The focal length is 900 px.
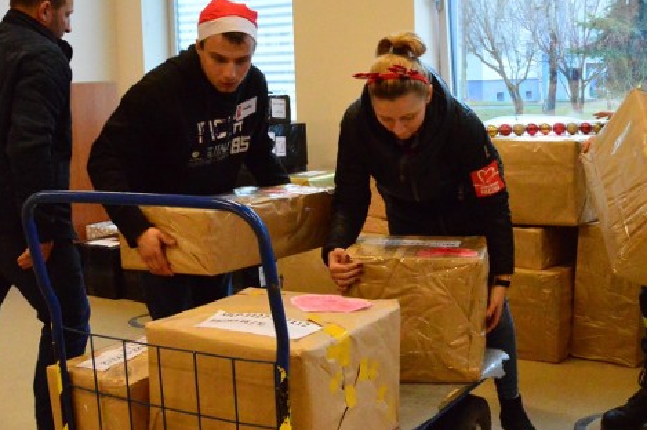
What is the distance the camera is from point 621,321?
135 inches

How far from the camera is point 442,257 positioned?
2234 mm

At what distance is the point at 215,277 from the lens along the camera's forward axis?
2472 mm

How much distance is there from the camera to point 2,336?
412 centimetres

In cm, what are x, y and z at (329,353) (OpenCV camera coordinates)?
(1, 26, 171)

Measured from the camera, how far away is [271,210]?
7.49 feet

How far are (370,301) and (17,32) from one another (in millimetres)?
1227

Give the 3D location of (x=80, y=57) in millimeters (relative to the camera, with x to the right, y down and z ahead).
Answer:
(-1512, -985, 5712)

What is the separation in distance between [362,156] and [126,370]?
2.82 feet

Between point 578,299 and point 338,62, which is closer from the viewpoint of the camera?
point 578,299

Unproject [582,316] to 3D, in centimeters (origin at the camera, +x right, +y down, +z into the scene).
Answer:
(102, 40, 352)

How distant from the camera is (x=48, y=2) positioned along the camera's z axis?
2.56 metres

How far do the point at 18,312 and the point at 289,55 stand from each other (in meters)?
2.09

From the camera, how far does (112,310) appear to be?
15.1ft

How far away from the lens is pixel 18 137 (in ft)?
7.75

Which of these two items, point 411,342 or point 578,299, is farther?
point 578,299

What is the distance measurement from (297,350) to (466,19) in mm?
3143

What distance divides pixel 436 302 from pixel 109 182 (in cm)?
85

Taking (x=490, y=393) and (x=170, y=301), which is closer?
(x=170, y=301)

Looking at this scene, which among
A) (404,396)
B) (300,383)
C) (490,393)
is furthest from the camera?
(490,393)

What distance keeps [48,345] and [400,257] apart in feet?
3.62

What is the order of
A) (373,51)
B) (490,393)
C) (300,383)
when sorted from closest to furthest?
(300,383), (490,393), (373,51)

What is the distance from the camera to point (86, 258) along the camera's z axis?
16.3ft
